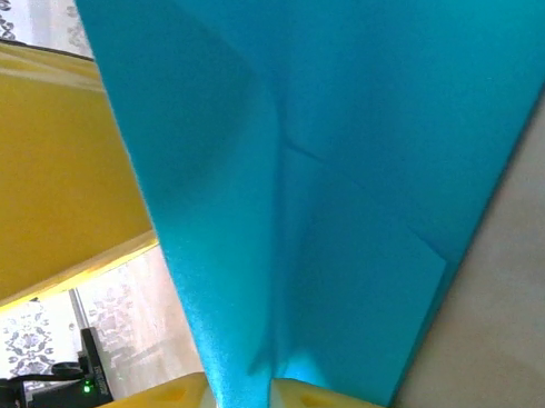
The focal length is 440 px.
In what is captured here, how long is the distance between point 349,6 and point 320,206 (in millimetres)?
30

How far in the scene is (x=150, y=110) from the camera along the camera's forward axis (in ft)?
0.210

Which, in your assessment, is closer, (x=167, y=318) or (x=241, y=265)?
(x=241, y=265)

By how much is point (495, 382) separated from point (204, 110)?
0.190 feet

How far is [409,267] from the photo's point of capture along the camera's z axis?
0.068 m

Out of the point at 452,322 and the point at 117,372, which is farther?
the point at 117,372

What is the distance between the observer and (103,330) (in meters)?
0.401

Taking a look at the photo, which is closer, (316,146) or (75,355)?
(316,146)

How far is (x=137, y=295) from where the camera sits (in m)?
0.256

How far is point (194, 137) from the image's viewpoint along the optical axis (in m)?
0.067

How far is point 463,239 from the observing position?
0.062 m

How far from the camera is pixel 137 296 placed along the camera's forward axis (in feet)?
0.843

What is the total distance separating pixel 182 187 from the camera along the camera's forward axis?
0.068m

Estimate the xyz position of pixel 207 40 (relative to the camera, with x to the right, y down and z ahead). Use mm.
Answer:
(-10, -24, 67)

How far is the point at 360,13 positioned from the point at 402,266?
37 mm

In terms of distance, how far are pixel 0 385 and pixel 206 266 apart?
0.429 metres

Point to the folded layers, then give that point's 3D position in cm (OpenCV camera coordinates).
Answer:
(329, 147), at (0.9, -0.9, 7.0)

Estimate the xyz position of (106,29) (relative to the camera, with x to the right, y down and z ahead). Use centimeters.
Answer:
(-2.3, -2.4, 6.1)
